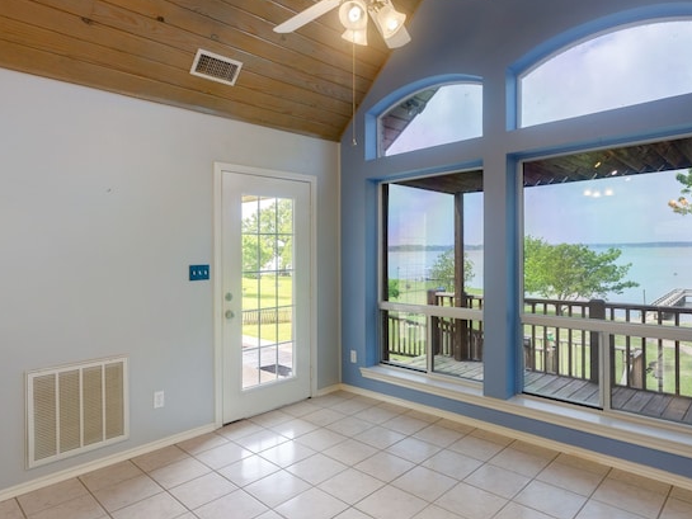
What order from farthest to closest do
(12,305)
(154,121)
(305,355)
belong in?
1. (305,355)
2. (154,121)
3. (12,305)

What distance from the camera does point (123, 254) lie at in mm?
3008

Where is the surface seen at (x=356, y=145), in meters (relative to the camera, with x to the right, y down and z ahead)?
(0.10, -1.10, 4.26)

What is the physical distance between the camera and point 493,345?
3326mm

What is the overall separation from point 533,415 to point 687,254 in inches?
56.8

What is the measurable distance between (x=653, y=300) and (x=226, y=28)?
10.8 feet

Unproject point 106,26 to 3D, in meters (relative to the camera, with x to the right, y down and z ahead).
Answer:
(-1.40, -1.36, 2.60)

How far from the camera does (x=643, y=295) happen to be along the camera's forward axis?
2819mm

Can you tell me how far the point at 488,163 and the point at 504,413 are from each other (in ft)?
6.20

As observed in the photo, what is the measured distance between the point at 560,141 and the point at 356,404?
2.74m

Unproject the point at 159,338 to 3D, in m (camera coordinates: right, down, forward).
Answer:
(-1.35, 0.57, 3.20)

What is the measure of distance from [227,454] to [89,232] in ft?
5.74

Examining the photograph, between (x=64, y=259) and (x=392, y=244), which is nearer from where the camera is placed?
(x=64, y=259)

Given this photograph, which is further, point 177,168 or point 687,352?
point 177,168

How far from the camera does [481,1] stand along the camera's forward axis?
3.33 meters

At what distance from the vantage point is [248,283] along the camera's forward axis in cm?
371

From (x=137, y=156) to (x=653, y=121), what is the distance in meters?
3.31

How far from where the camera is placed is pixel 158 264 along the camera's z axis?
3.17 m

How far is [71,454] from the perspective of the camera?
279 centimetres

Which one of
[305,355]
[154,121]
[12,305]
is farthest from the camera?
[305,355]

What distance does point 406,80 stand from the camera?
3823mm

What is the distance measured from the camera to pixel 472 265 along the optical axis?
3600mm

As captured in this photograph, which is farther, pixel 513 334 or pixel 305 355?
pixel 305 355
